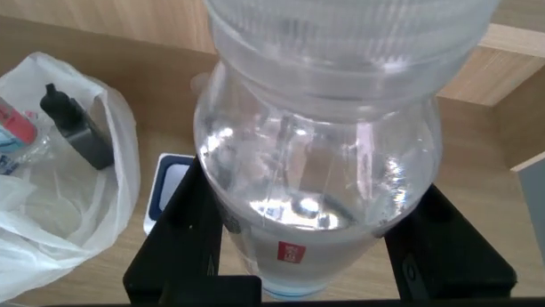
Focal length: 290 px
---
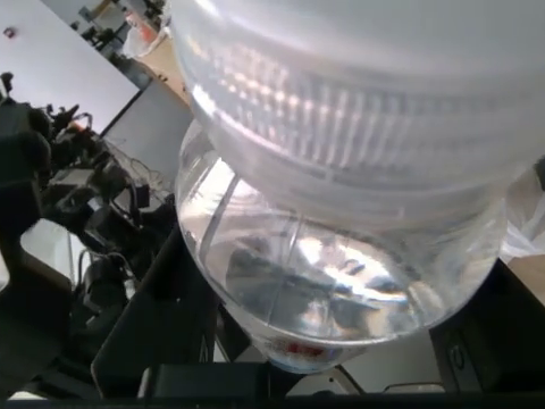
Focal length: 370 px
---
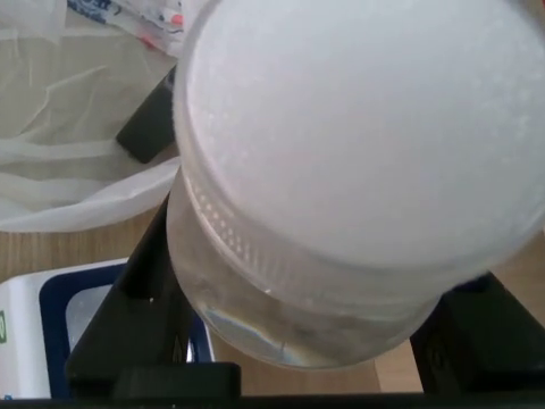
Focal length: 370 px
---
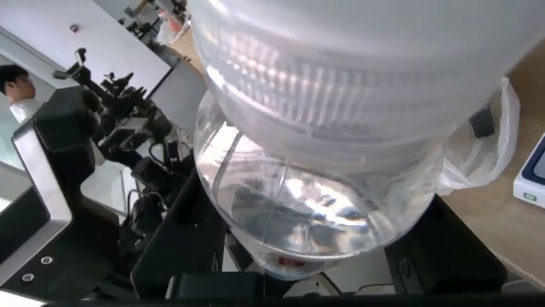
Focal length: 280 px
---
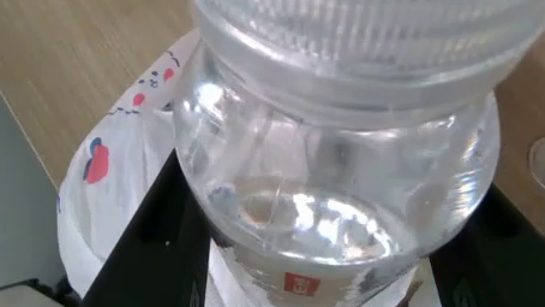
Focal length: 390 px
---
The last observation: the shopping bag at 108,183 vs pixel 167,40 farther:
Pixel 167,40.
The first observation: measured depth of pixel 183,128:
487 millimetres.
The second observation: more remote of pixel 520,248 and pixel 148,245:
Pixel 148,245.
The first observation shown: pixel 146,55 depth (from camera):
542 millimetres.
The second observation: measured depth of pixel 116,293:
578 millimetres.
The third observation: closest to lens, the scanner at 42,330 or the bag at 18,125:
The scanner.
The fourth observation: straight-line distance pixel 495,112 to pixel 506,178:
132 millimetres.
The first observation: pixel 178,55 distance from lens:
550 millimetres.
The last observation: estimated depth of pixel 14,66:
360 millimetres.
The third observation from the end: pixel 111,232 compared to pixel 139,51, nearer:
Pixel 111,232.
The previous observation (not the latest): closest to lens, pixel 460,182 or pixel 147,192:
Pixel 460,182.
